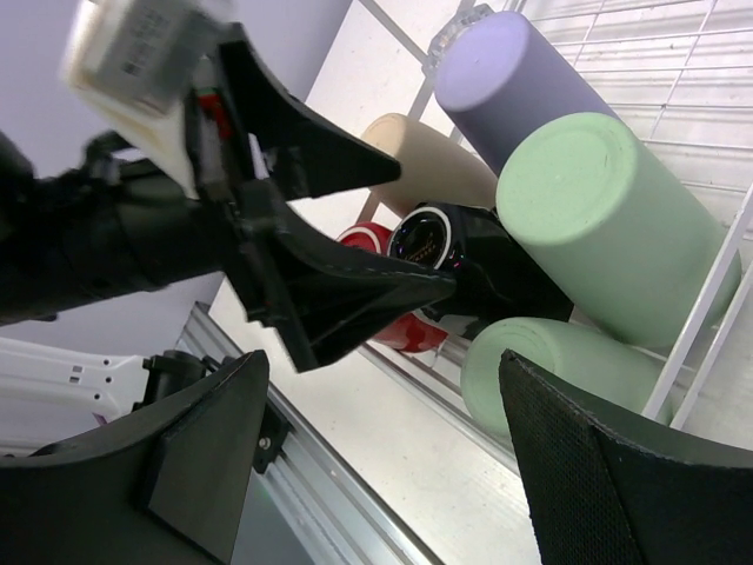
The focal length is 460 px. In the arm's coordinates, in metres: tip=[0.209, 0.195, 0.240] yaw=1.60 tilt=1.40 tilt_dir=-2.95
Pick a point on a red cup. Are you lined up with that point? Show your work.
Red cup: pixel (408, 334)
Where the gripper would land, going straight down: (626, 430)
Gap right in the image ≈ -0.117 m
Gap up in the image ≈ 0.075 m
Image right, in the arm's axes = (cos(yaw), sin(yaw)) = (cos(1.60), sin(1.60)) = (-0.029, 1.000)
Image up, in the arm's axes = (-sin(yaw), cos(yaw)) = (-1.000, -0.029)
Move = gap right × image right + gap up × image up = -0.117 × (-0.029, 1.000) + 0.075 × (-1.000, -0.029) = (-0.072, -0.119) m
Goal = tip + move = (0.209, 0.195) + (-0.072, -0.119) = (0.137, 0.076) m
Distance to move = √((-0.072)² + (-0.119)²) = 0.139 m
Lined up (within 0.02 m)? 0.139 ≥ 0.02, so no
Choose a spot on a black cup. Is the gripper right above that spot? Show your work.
Black cup: pixel (464, 241)
Where the gripper would land, going straight down: (626, 430)
Gap right in the image ≈ -0.010 m
Gap up in the image ≈ 0.075 m
Image right, in the arm's axes = (cos(yaw), sin(yaw)) = (cos(1.60), sin(1.60)) = (-0.029, 1.000)
Image up, in the arm's axes = (-sin(yaw), cos(yaw)) = (-1.000, -0.029)
Move = gap right × image right + gap up × image up = -0.010 × (-0.029, 1.000) + 0.075 × (-1.000, -0.029) = (-0.075, -0.012) m
Goal = tip + move = (0.209, 0.195) + (-0.075, -0.012) = (0.134, 0.183) m
Distance to move = √((-0.075)² + (-0.012)²) = 0.076 m
Lined up (within 0.02 m)? 0.076 ≥ 0.02, so no
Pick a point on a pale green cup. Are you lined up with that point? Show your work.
Pale green cup: pixel (624, 238)
Where the gripper would land, going straight down: (626, 430)
Gap right in the image ≈ 0.062 m
Gap up in the image ≈ 0.045 m
Image right, in the arm's axes = (cos(yaw), sin(yaw)) = (cos(1.60), sin(1.60)) = (-0.029, 1.000)
Image up, in the arm's axes = (-sin(yaw), cos(yaw)) = (-1.000, -0.029)
Move = gap right × image right + gap up × image up = 0.062 × (-0.029, 1.000) + 0.045 × (-1.000, -0.029) = (-0.047, 0.061) m
Goal = tip + move = (0.209, 0.195) + (-0.047, 0.061) = (0.162, 0.256) m
Distance to move = √((-0.047)² + 0.061²) = 0.077 m
Lined up (within 0.02 m)? 0.077 ≥ 0.02, so no
